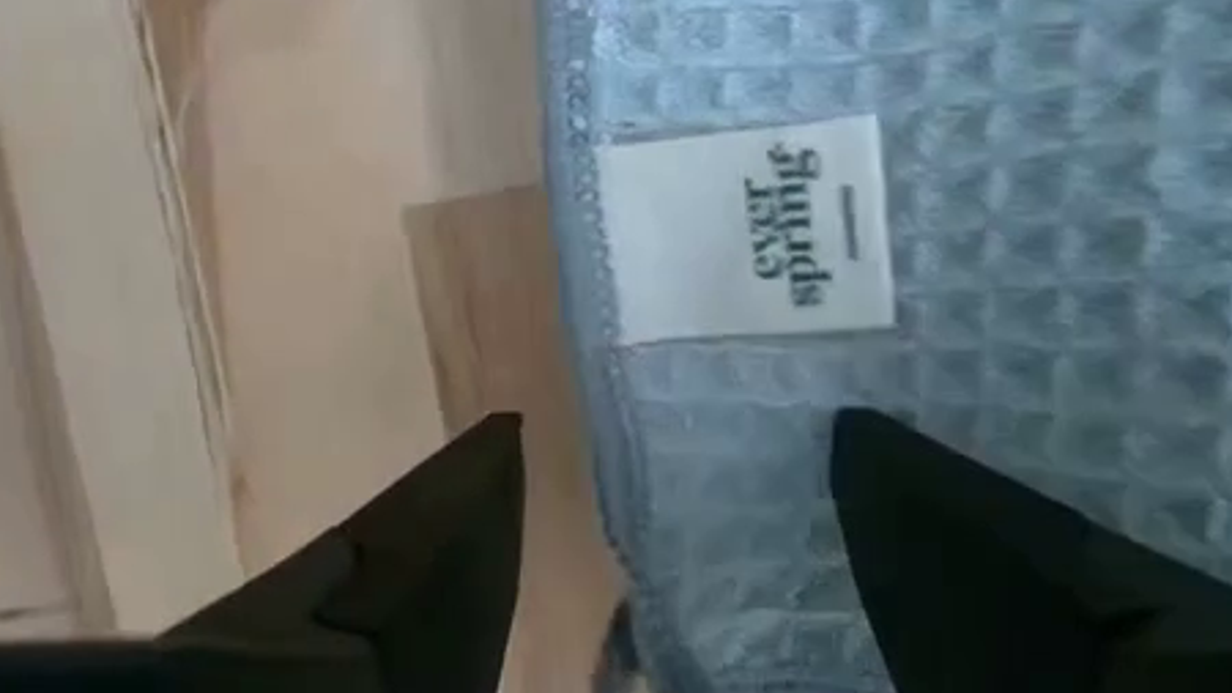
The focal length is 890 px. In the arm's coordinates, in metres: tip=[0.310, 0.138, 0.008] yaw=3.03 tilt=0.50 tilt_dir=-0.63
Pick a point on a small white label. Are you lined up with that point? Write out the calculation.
Small white label: pixel (746, 225)
Spot straight below the gripper: (698, 435)
Error right in the image ≈ 0.005 m
Error up in the image ≈ 0.027 m
Image right, in the arm's axes = (cos(yaw), sin(yaw)) = (cos(3.03), sin(3.03)) = (-0.994, 0.111)
Image up, in the arm's axes = (-sin(yaw), cos(yaw)) = (-0.111, -0.994)
Move = error right * image right + error up * image up = 0.005 * (-0.994, 0.111) + 0.027 * (-0.111, -0.994) = (-0.008, -0.026) m
Target = tip + move = (0.310, 0.138) + (-0.008, -0.026) = (0.302, 0.112) m
Distance to move = sqrt((-0.008)^2 + (-0.026)^2) = 0.027 m
Lined up (within 0.02 m)? 0.027 >= 0.02, so no
